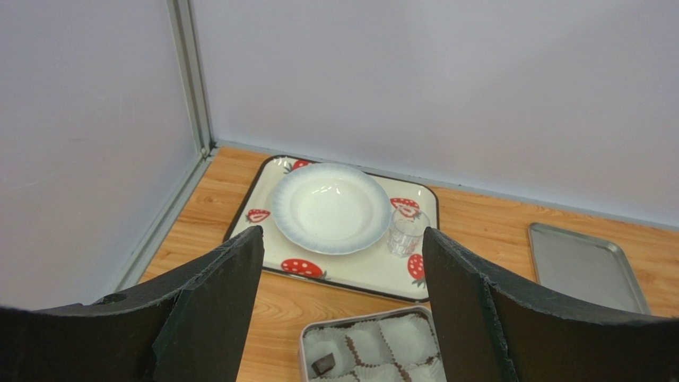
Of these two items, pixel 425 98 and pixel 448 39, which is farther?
pixel 425 98

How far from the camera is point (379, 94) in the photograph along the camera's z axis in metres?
0.64

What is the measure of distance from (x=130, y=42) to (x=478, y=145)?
2.009ft

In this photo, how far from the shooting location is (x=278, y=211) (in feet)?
1.89

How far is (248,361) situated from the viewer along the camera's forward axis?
1.462 feet

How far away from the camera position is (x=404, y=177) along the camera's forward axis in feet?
2.42

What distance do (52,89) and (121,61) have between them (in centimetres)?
12.0

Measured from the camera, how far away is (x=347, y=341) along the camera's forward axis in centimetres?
45.2

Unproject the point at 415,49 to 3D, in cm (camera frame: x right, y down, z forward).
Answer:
(11.9, -24.3, 57.5)

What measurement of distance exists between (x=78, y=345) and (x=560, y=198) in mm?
859

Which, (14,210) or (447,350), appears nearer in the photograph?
(447,350)

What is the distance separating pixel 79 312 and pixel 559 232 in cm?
78.9

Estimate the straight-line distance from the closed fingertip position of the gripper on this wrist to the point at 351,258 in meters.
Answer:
0.43

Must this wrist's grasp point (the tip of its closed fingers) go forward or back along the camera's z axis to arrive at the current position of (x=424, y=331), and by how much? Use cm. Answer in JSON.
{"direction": "forward", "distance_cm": 32.6}

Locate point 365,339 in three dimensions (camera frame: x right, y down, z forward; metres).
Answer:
(0.028, 0.193, 0.456)

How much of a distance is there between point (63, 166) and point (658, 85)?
875mm

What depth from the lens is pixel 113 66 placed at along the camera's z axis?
0.45 metres

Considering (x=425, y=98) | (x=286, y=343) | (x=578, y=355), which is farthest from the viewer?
(x=425, y=98)

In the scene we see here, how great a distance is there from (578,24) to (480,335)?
0.61m

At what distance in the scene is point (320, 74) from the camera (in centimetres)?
62.7

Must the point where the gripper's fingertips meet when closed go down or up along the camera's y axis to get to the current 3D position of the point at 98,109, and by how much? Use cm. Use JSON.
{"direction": "up", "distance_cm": 12.9}

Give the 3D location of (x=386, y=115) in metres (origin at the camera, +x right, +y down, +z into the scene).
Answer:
(0.082, -0.152, 0.665)

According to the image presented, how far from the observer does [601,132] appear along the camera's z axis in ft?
2.06

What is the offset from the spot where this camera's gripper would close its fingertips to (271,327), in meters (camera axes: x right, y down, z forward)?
(-0.102, 0.167, 0.331)

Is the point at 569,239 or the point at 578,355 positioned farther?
the point at 569,239

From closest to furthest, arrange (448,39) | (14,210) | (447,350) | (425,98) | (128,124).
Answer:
(447,350)
(14,210)
(128,124)
(448,39)
(425,98)

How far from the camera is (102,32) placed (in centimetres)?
42.5
